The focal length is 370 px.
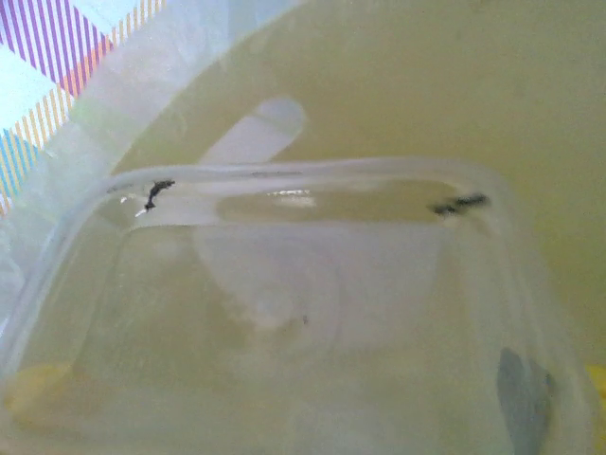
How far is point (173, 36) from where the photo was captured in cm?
51.3

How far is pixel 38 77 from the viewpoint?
17.96 inches

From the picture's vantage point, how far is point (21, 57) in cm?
43.5

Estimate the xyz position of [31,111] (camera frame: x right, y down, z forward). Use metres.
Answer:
(-0.344, -0.151, 0.475)

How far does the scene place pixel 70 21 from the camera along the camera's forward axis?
439mm

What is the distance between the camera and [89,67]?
0.482m

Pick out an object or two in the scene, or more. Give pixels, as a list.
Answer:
- see-through bottle (303, 284)

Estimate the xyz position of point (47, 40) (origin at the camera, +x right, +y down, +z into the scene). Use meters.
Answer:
(-0.298, -0.224, 0.439)

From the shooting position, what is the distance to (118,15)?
0.464 meters

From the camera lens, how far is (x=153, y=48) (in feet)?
1.672

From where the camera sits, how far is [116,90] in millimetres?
514
